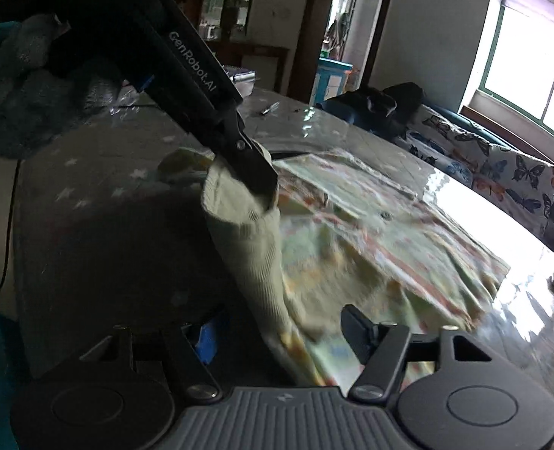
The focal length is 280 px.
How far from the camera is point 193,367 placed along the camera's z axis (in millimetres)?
66

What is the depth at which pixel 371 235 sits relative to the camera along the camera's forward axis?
0.287m

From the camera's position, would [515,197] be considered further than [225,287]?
Yes

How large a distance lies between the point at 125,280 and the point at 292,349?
5.34 inches

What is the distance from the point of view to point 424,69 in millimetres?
1674

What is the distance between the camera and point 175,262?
216 millimetres

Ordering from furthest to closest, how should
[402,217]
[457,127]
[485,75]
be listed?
1. [485,75]
2. [457,127]
3. [402,217]

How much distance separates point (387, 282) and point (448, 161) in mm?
1650

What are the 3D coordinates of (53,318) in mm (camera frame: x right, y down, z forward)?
(-164, 65, 149)

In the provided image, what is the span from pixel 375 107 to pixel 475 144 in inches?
28.30

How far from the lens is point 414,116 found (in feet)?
5.533

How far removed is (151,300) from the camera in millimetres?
183

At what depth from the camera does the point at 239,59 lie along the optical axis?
9.313 ft

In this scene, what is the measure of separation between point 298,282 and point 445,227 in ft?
0.809

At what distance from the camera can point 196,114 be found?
0.121 meters

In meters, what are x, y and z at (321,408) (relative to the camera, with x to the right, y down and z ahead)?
(0.009, 0.037, 0.049)

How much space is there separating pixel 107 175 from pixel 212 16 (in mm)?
4928

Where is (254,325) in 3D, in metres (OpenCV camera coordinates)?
(-0.016, 0.068, 0.184)

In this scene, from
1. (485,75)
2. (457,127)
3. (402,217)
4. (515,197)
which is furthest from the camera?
(485,75)

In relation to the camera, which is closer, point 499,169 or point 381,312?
point 381,312

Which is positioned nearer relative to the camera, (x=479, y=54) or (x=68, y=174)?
(x=68, y=174)

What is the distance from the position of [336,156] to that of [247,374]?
1.205 ft

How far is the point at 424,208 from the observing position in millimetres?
354
